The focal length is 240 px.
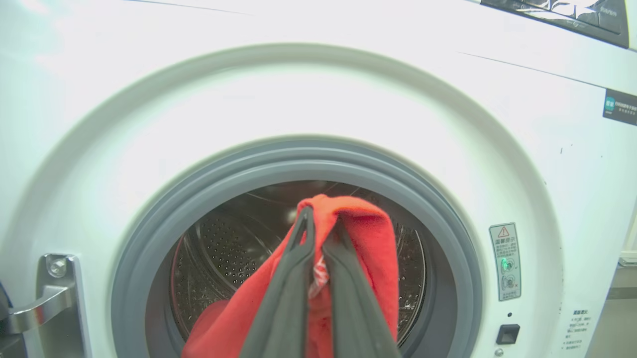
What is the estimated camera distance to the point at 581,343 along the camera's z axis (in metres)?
0.214

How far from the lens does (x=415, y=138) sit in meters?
0.185

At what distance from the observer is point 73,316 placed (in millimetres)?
184

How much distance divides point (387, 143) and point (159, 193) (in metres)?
0.175

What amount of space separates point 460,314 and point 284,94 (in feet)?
0.830

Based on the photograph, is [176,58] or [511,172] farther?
[511,172]

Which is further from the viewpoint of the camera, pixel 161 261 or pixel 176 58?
pixel 161 261

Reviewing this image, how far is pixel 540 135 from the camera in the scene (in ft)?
0.575

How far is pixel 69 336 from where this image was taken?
0.609 ft

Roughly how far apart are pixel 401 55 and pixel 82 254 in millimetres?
281

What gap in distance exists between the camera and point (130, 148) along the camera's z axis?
17.2cm

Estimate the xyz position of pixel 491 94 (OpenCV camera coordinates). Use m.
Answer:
(0.123, -0.070, 0.168)

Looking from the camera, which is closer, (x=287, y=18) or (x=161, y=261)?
(x=287, y=18)

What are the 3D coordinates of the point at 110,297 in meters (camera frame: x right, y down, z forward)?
(-0.171, 0.086, 0.191)

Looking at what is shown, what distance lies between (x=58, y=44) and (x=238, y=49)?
115 millimetres

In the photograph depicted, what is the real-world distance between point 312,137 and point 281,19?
79 mm

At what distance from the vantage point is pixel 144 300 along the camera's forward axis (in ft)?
0.630

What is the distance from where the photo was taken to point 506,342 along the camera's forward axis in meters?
0.229

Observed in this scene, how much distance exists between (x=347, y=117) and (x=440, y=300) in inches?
8.32

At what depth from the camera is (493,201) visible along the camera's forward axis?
0.656 ft

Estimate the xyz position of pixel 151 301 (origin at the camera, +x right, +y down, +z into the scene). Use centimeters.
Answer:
(-14.0, 9.1, 19.8)
